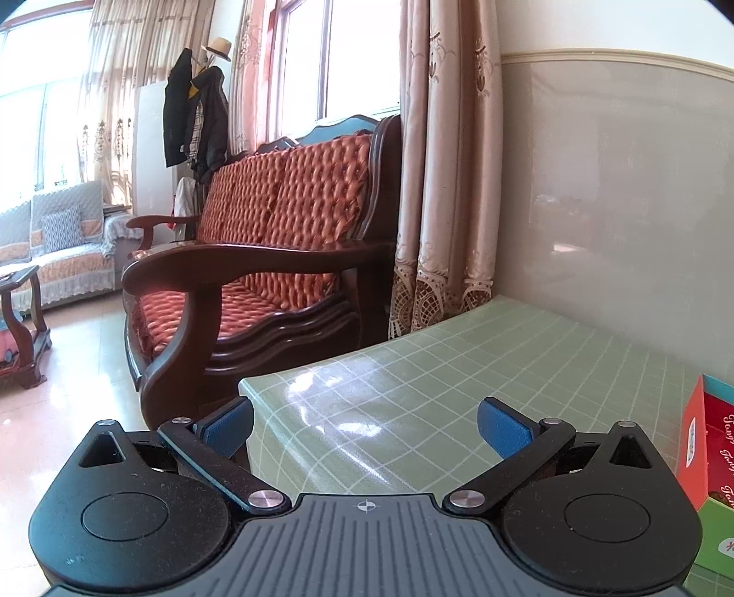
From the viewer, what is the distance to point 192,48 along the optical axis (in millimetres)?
1565

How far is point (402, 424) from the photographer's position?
281 millimetres

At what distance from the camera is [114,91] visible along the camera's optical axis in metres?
1.922

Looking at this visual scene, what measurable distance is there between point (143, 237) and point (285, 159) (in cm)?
106.8

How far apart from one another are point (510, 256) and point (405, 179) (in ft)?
0.869

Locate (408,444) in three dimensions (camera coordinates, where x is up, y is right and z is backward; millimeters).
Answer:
(-101, 33, -257)

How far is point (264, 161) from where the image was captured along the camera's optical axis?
1.171 metres

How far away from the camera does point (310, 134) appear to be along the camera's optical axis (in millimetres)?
1024

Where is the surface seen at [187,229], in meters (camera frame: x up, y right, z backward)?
(0.528, -1.087, -1.841)

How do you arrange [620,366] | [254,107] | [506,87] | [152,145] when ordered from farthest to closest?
1. [152,145]
2. [254,107]
3. [506,87]
4. [620,366]

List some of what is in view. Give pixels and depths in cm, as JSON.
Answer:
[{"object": "green checked cover", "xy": [459, 368], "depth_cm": 37.4}]

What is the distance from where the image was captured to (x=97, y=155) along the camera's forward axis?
6.651 ft

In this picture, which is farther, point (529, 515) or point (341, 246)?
point (341, 246)

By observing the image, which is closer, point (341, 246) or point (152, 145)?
point (341, 246)

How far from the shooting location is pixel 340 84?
3.666 ft

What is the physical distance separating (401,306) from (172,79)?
2.156 metres

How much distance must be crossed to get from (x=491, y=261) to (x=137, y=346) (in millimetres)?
763

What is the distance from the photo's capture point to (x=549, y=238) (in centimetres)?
58.4
